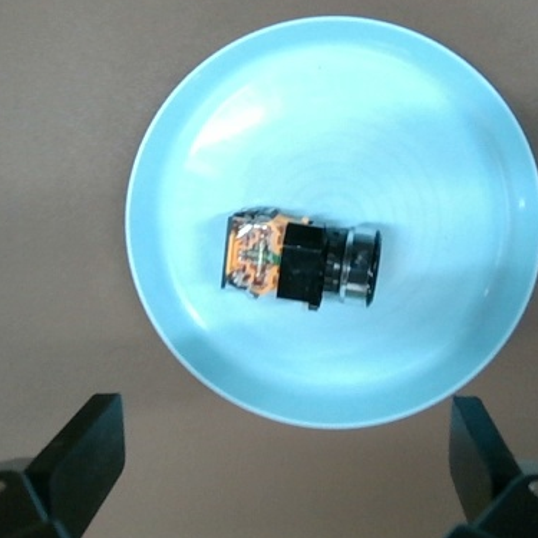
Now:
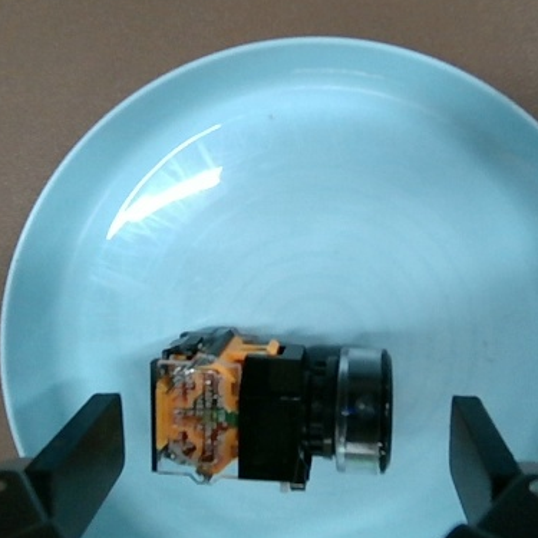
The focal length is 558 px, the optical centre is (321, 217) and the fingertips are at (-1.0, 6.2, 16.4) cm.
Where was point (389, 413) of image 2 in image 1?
[376, 268]
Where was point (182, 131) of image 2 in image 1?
[258, 70]
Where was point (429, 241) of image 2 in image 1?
[417, 165]
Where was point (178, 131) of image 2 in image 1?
[255, 70]
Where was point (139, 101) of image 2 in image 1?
[226, 53]
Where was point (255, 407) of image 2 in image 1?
[291, 254]
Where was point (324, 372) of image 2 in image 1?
[337, 239]
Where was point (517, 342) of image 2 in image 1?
[467, 238]
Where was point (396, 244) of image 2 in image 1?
[394, 164]
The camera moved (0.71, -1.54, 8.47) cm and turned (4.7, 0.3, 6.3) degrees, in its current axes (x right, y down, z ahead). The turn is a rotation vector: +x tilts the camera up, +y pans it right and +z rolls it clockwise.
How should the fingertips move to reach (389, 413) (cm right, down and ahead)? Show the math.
Same point in image 1: (376, 268)
Lens distortion: small
With the camera's turn undone = (376, 268) rotated by (-4.7, -0.3, -6.3) degrees = (381, 308)
Disparity in y = 308 - 413 = -105 px
Pixels from centre = 308 - 217 = 91 px
Depth = (focal length * move down - pixels from centre * move ahead) / disparity = (558 * (-1.54) - 91 * 8.47) / (-105) = (-859.32 - 770.77) / (-105) = -1630.09 / (-105) = 15.5 cm
Right of the camera = (x - centre x) * depth / focal length = (389 - 321) * 15.5 / 558 = 1.9 cm
Down from the camera = (y - centre y) * depth / focal length = (413 - 217) * 15.5 / 558 = 5.4 cm
From the fingertips = (right, down, depth) - fingertips = (1.9, 5.4, 15.5) - (-1.0, 6.2, 16.4) = (2.9, -0.8, -0.9) cm
Between the fingers? maybe
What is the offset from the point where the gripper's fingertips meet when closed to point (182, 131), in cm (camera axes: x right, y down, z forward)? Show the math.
Same point in image 1: (258, 70)
Lens distortion: small
With the camera's turn undone = (258, 70) rotated by (-4.7, -0.3, -6.3) degrees = (243, 126)
Disparity in x = 243 - 182 = 61 px
Pixels from centre = 243 - 321 = -78 px
Depth = (focal length * move right - pixels from centre * move ahead) / disparity = (558 * 0.71 - (-78) * 8.47) / 61 = (396.18 - (-660.66)) / 61 = 1056.84 / 61 = 17.3 cm
Right of the camera = (x - centre x) * depth / focal length = (182 - 321) * 17.3 / 558 = -4.3 cm
Down from the camera = (y - centre y) * depth / focal length = (131 - 217) * 17.3 / 558 = -2.7 cm
From the fingertips = (right, down, depth) - fingertips = (-4.3, -2.7, 17.3) - (-1.0, 6.2, 16.4) = (-3.3, -8.9, 0.9) cm
Between the fingers? no
